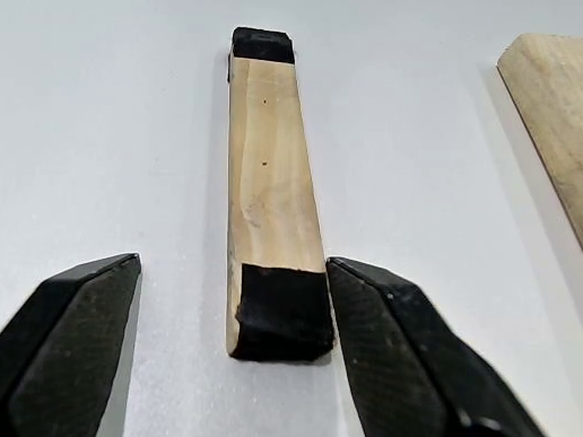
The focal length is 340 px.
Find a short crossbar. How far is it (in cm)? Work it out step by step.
Location: (269, 188)
Edges: (228, 194), (313, 194)
Size in pixels = 313 - 228 = 85 px
Physical size: about 2.7 cm
Distance = focal length * physical size / size in pixels = 340 * 2.7 / 85 = 10.8 cm
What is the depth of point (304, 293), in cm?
9.2
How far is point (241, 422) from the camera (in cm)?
8.8
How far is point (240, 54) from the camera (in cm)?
13.7
